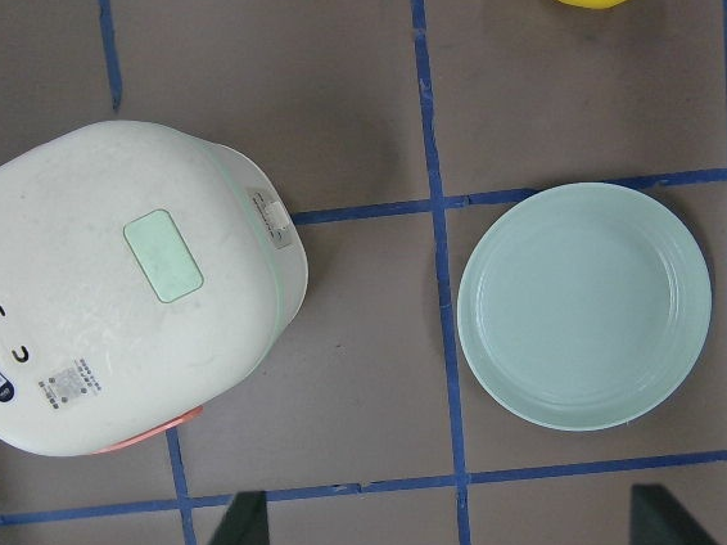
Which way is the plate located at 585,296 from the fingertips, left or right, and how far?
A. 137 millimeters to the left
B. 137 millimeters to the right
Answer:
B.
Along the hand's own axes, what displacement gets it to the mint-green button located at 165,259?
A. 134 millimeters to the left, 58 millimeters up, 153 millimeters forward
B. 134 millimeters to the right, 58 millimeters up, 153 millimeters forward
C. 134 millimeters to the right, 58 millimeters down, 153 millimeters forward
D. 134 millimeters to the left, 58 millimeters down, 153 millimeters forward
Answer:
A.
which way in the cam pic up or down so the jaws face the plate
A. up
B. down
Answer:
A.
